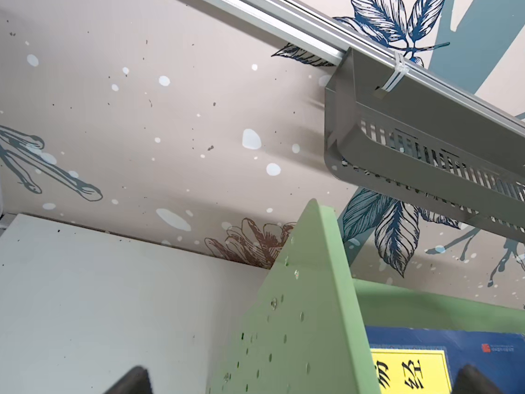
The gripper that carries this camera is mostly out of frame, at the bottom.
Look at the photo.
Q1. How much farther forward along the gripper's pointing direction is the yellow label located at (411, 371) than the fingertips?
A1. Approx. 8.4 cm

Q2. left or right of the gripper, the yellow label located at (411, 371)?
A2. Right

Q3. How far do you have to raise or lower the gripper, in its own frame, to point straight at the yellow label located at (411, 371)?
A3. 11.0 cm down

